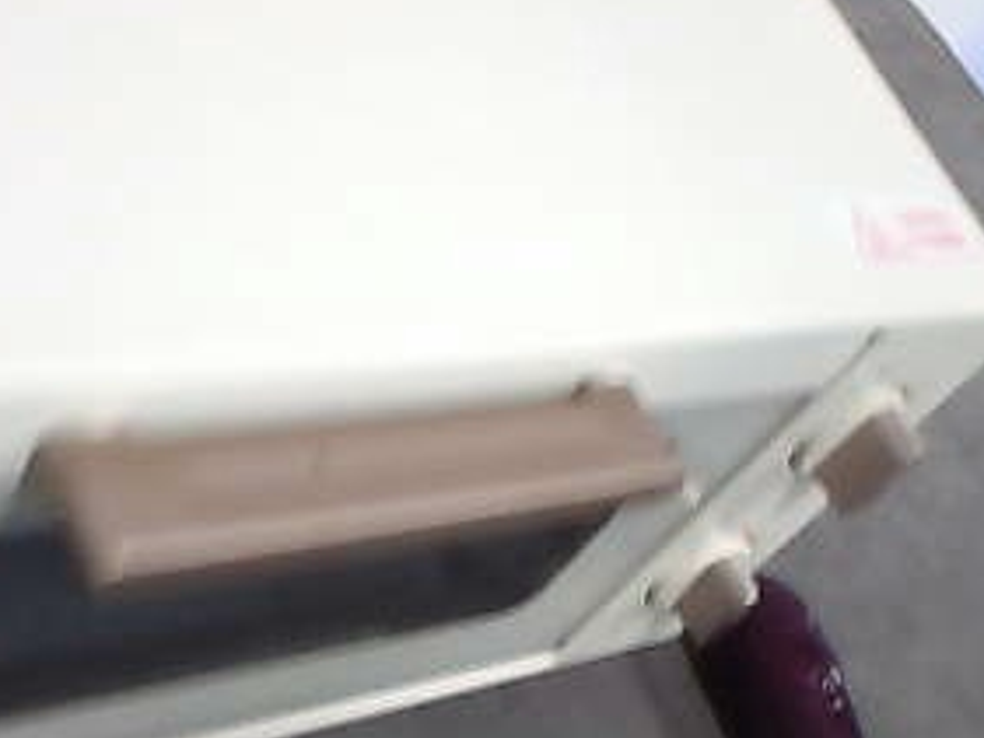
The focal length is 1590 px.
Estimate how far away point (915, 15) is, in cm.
102.3
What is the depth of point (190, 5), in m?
0.327
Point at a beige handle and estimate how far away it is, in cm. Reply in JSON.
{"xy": [285, 494], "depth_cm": 28.8}
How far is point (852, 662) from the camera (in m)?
0.631
